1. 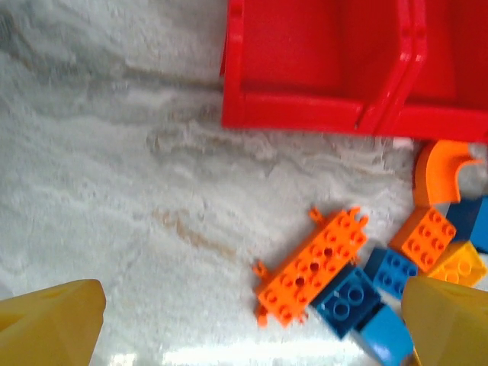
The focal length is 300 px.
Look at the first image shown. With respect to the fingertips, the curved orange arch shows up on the right side of the frame.
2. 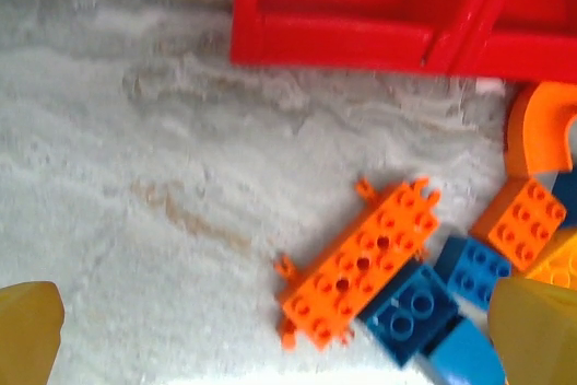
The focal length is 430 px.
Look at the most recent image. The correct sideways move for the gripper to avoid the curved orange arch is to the left.
